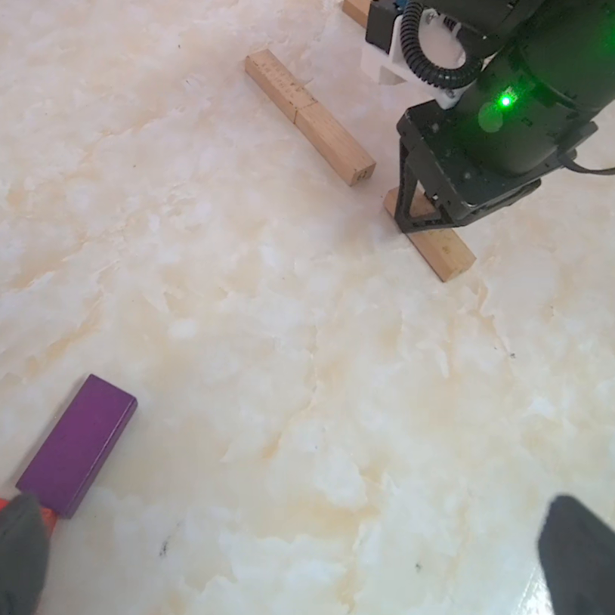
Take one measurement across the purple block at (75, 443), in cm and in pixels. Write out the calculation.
True size ≈ 3.1 cm
Opposite edges: (52, 428), (103, 462)
Apparent size = √((103 − 52)² + (462 − 428)²) = 61 px
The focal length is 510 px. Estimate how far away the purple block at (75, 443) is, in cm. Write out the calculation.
Distance = focal length × true size ÷ apparent size = 510 × 3.1 ÷ 61 = 25.9 cm
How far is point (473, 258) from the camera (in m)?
0.373
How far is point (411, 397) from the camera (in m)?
0.314
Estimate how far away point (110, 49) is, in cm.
45.4
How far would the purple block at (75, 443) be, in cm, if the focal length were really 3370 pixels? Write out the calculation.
Distance = focal length × true size ÷ apparent size = 3370 × 3.1 ÷ 61 = 171.3 cm
